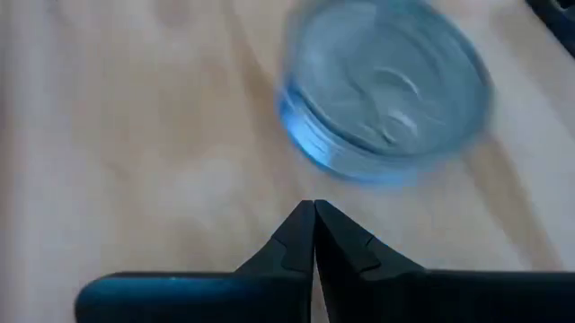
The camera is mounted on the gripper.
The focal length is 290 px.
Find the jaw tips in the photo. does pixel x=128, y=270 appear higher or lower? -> Lower
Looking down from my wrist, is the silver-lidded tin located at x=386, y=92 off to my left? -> No
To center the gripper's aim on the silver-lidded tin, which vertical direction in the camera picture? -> Up
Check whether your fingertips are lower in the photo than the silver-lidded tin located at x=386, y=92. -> Yes
